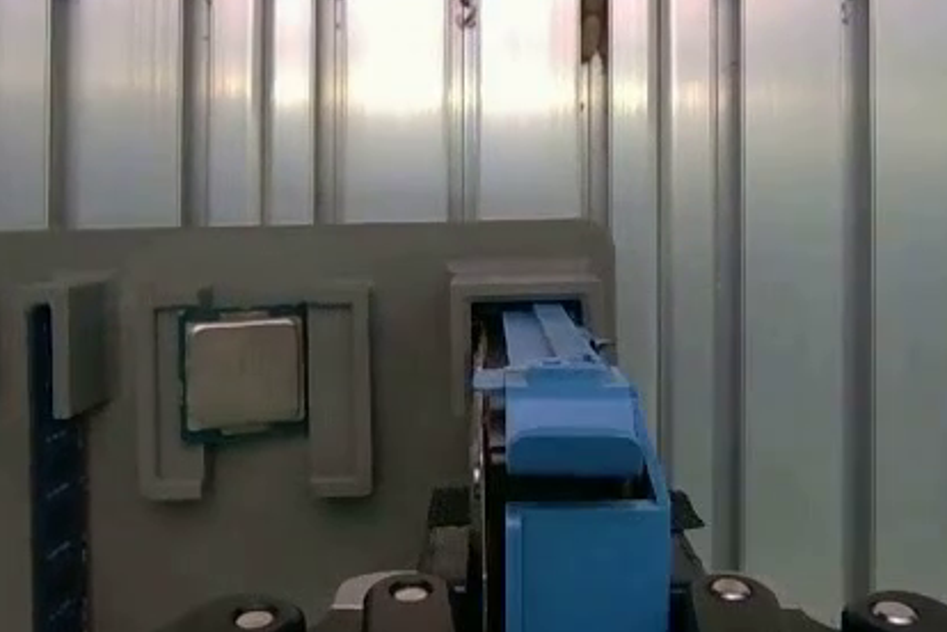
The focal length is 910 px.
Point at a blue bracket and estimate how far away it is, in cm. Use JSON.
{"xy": [589, 555], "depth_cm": 11.7}
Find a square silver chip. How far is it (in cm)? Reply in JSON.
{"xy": [243, 356], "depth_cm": 25.4}
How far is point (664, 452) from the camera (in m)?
0.27
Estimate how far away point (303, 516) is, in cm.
26.2
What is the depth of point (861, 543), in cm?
27.6
